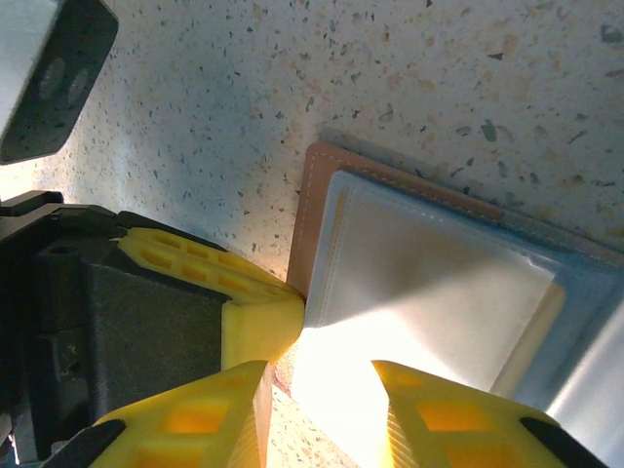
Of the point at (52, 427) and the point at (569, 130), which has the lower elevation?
the point at (569, 130)
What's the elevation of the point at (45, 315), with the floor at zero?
7.5 centimeters
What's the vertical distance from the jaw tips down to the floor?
3.7 centimeters
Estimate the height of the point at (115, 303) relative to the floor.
6.4 centimeters
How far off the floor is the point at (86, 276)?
6.7 centimeters
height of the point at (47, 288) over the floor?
7.4 centimeters
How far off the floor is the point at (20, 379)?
8.3 centimeters
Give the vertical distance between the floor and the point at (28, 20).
6.6 centimeters
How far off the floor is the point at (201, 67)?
0.0 centimeters
